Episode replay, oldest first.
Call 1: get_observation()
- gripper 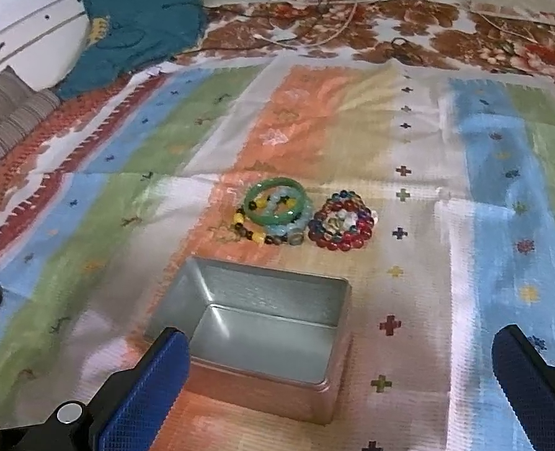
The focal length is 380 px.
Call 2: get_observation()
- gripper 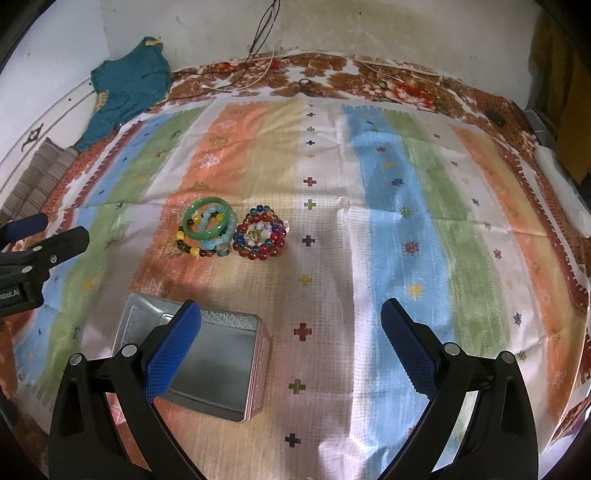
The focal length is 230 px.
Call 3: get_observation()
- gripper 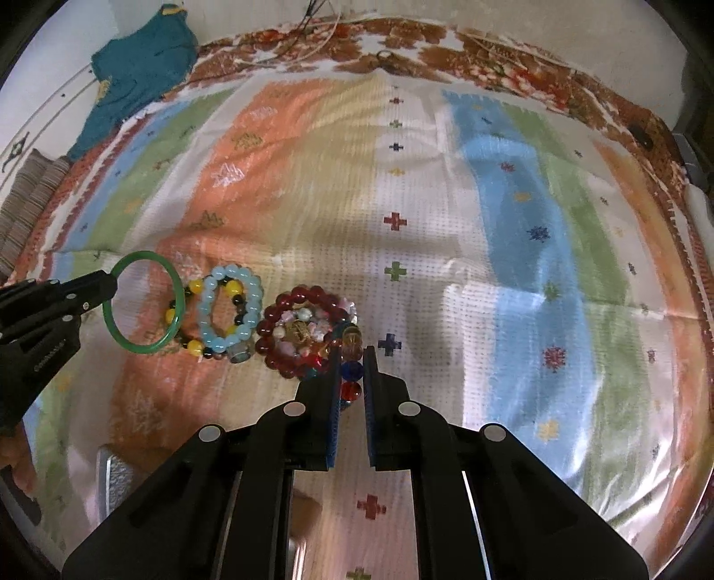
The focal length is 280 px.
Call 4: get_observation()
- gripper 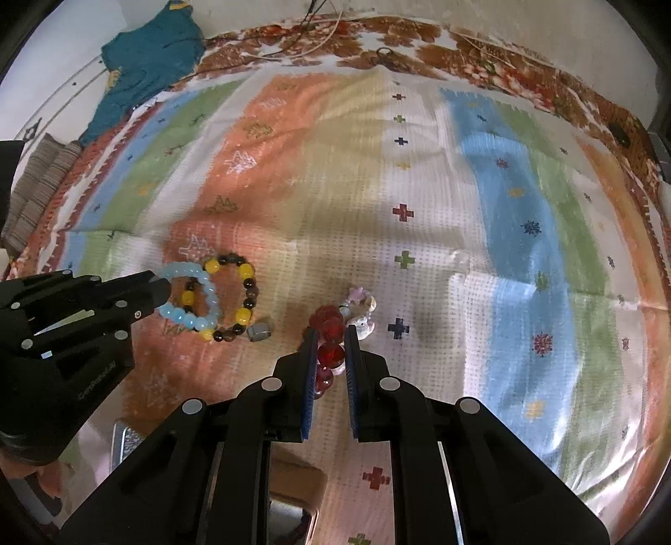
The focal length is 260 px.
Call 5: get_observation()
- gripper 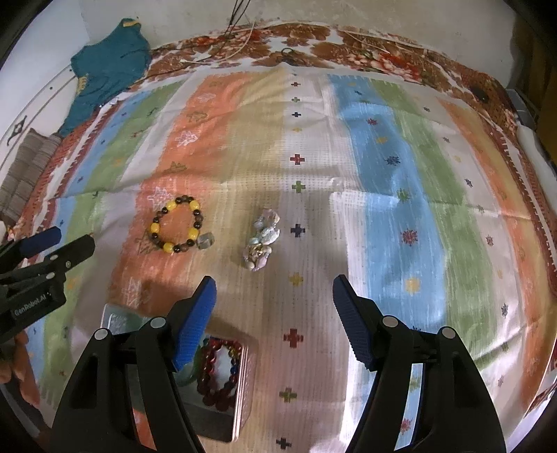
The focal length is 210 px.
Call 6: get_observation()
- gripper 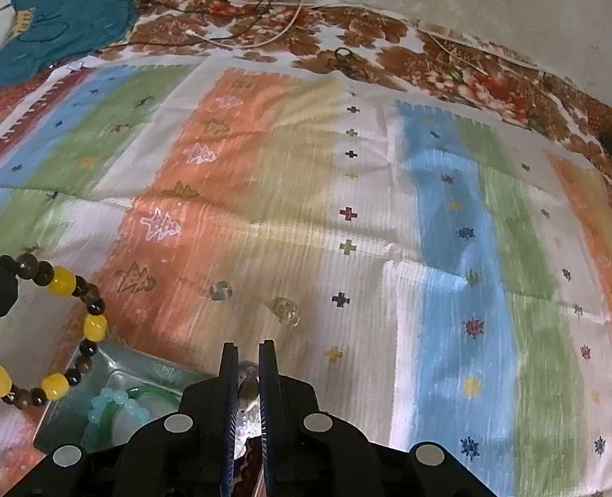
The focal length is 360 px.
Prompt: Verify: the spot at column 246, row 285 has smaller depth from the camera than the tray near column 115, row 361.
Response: No

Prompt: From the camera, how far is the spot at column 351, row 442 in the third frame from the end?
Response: 15.5 cm

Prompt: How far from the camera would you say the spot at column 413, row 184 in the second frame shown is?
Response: 33.0 cm

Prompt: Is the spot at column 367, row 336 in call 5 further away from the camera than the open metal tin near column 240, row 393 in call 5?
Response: No

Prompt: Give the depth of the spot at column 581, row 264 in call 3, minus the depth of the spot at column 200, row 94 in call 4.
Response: -17.7 cm

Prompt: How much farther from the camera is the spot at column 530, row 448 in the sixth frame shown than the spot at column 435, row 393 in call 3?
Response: 7.9 cm

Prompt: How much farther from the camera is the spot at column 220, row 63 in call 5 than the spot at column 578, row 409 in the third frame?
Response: 32.7 cm

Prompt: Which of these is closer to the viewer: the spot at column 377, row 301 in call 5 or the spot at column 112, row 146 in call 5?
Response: The spot at column 377, row 301 in call 5

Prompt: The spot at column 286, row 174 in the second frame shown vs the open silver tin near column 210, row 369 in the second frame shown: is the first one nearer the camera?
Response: No

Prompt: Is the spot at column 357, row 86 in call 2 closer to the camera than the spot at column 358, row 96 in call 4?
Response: No

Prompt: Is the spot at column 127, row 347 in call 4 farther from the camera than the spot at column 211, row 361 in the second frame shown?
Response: No

